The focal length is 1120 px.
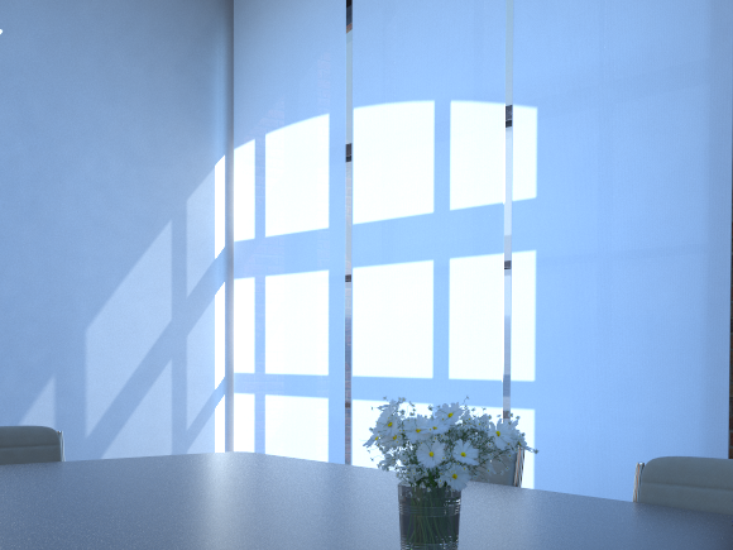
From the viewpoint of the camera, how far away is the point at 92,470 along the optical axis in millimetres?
3585

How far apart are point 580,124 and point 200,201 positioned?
3.08 metres

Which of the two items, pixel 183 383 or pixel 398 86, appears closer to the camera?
pixel 398 86

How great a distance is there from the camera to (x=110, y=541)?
87.6 inches

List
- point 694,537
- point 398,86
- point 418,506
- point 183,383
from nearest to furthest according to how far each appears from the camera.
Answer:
point 418,506 → point 694,537 → point 398,86 → point 183,383

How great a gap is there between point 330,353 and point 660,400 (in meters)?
2.35

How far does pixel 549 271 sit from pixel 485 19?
1.34 m

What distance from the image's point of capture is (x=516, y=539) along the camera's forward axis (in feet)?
7.49

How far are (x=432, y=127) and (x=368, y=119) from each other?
556mm

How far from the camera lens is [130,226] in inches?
281

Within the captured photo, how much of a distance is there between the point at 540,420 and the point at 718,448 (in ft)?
3.19

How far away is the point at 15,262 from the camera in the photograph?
665 cm

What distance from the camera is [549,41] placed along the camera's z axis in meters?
5.38

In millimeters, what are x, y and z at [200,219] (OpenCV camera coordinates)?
(-1097, -362, 7454)

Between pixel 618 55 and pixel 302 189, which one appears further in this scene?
pixel 302 189

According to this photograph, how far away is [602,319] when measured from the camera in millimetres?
5028

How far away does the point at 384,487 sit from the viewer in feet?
10.4

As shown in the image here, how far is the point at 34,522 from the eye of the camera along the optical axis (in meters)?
2.47

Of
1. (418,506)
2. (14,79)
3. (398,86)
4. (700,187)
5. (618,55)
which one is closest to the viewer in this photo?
(418,506)

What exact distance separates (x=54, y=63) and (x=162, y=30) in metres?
0.79

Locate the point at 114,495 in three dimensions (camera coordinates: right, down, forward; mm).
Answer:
(-681, 592, 2973)

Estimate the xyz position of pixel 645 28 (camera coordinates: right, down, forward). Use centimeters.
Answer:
(119, -105, 495)

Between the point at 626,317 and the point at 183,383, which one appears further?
the point at 183,383
